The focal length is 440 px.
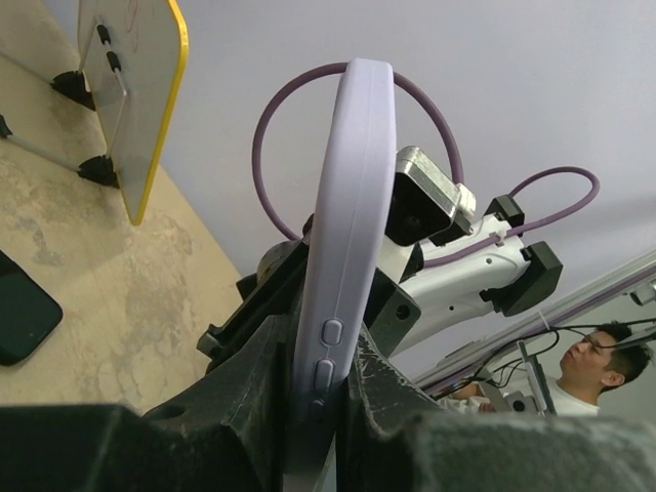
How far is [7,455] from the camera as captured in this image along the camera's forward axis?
0.031m

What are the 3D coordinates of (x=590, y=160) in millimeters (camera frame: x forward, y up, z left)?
(733, 145, -447)

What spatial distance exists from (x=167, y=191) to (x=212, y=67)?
8.69 inches

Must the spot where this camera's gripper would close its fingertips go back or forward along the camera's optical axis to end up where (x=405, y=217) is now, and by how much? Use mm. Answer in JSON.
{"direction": "forward", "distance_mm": 87}

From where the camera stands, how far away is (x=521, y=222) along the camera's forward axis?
1.483ft

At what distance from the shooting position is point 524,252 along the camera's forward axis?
418mm

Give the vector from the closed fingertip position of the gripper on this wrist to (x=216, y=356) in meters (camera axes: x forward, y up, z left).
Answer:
(0.078, -0.030, 0.053)

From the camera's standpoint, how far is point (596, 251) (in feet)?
2.544

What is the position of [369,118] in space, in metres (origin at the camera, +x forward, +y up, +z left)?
(0.082, 0.024, -0.008)

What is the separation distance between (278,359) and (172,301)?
1.683 ft

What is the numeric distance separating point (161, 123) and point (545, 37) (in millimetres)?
608

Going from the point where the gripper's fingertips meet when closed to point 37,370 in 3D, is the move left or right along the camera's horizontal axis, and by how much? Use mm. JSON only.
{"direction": "left", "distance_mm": 233}

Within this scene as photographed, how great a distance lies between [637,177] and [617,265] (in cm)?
16.0

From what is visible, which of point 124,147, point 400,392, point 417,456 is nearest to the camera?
point 417,456

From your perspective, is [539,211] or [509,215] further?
[539,211]

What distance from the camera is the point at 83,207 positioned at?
1.719ft

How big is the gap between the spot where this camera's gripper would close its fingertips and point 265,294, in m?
0.086

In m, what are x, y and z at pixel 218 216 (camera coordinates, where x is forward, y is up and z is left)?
(0.813, 0.053, 0.200)

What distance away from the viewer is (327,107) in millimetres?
743

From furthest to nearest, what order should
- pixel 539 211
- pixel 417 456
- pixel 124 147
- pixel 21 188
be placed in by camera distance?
pixel 539 211 → pixel 124 147 → pixel 21 188 → pixel 417 456

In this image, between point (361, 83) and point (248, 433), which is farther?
point (361, 83)

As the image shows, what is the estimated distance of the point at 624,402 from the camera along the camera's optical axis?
9.566 feet

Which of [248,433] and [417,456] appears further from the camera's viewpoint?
[248,433]

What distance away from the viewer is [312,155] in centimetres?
76.9

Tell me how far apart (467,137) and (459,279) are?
414mm

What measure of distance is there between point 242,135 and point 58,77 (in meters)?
0.276

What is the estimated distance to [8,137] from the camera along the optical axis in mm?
470
